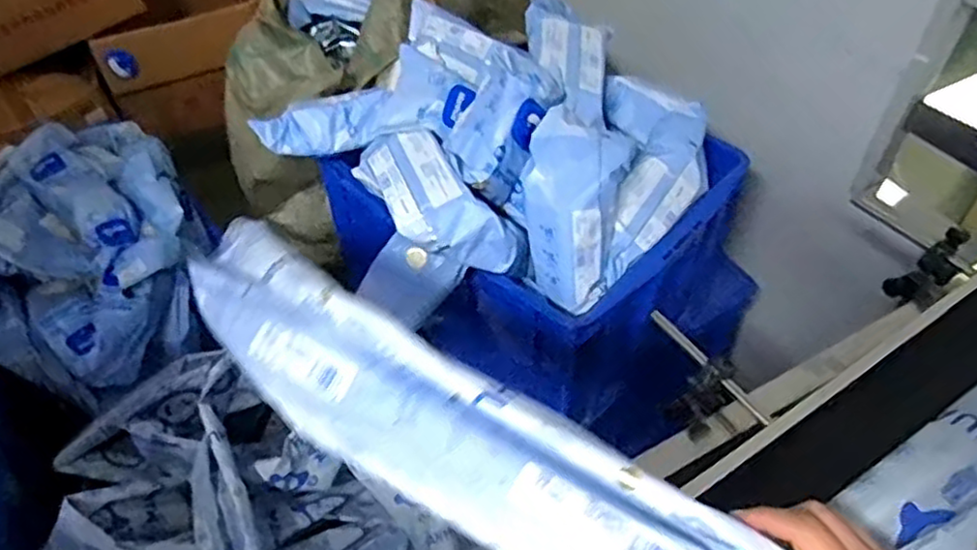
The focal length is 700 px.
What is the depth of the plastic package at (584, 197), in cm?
97.6
